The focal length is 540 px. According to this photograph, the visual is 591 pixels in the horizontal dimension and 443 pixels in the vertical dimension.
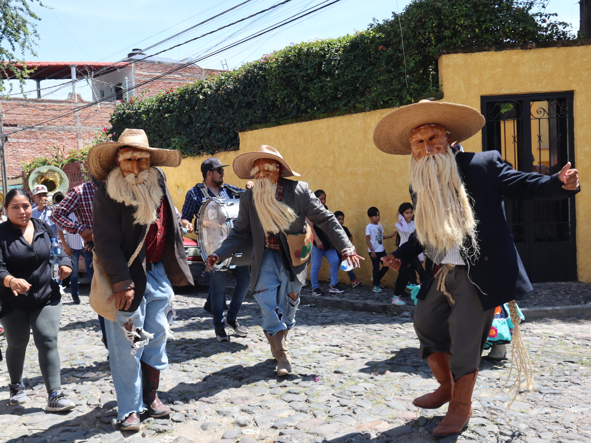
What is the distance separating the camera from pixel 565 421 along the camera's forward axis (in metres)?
3.61

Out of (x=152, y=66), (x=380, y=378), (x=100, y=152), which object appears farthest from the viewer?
(x=152, y=66)

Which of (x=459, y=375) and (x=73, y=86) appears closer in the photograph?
(x=459, y=375)

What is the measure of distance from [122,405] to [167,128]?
472 inches

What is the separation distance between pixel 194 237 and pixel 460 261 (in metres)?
10.9

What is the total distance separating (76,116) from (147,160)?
101 feet

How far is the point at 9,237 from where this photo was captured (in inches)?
176

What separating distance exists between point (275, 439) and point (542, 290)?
21.7 feet

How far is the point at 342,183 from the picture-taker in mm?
10492

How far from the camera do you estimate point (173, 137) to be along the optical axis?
1488cm

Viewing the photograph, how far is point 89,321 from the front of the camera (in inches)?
314

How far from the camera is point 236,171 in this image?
5.45 m

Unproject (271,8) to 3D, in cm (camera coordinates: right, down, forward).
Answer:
(-50, -449, 1138)

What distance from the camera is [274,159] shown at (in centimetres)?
504

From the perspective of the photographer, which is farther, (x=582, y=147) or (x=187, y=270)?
(x=582, y=147)

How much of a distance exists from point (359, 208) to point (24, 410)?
7051 millimetres

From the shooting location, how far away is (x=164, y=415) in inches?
157

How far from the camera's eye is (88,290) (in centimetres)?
1167

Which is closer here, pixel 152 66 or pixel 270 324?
pixel 270 324

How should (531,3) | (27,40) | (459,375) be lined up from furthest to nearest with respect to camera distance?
(27,40) → (531,3) → (459,375)

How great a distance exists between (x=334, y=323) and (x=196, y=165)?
26.2 ft

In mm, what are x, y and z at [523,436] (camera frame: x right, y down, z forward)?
(1427, 1349, 3387)

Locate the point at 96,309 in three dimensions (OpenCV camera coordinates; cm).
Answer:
(-136, 60, 371)
